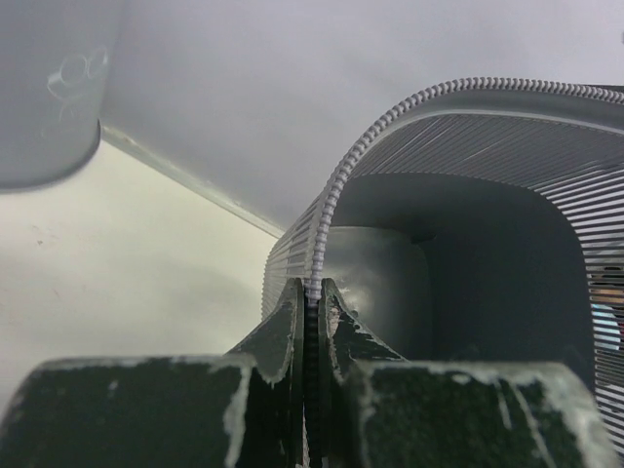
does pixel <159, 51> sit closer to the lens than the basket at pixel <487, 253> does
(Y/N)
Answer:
N
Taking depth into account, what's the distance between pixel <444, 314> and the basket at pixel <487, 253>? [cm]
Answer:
It comes to 5.9 cm.
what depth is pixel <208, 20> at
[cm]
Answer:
It's about 45.8 cm away.
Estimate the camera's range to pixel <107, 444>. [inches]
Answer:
Estimated at 1.2 in.
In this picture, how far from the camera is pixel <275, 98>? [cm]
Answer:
Maybe 52.9 cm.
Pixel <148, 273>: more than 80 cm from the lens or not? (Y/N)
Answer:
N
